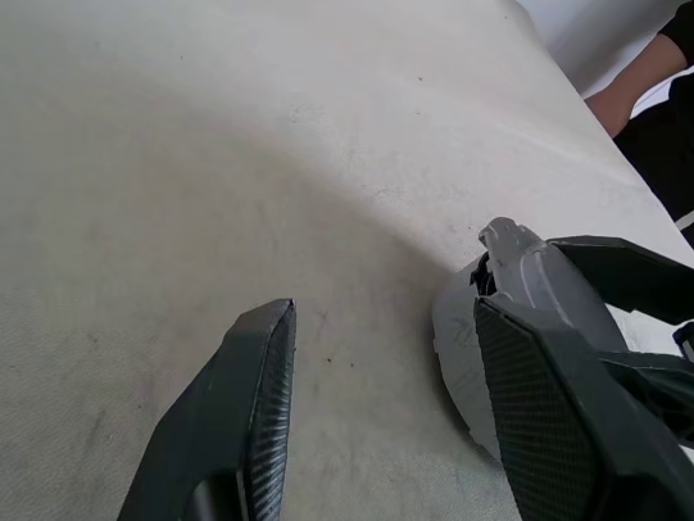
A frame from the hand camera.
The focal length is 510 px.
1. Depth-wise, which is further back, the spot at pixel x=430, y=510 or the spot at pixel x=93, y=1?
The spot at pixel x=93, y=1 is the more distant one.
2. What's the z-distance of the spot at pixel x=607, y=16 from the camera?
I'd say 33.1 inches.
3. Judge whether the spot at pixel x=389, y=338 lies more than 3 inches away from the camera.
Yes.
4. How far off is the spot at pixel x=5, y=398 from whoever took this picture?
That's 3.9 inches.
5. Distance of the spot at pixel x=73, y=495 from the lens?
I'd estimate 3.8 inches.
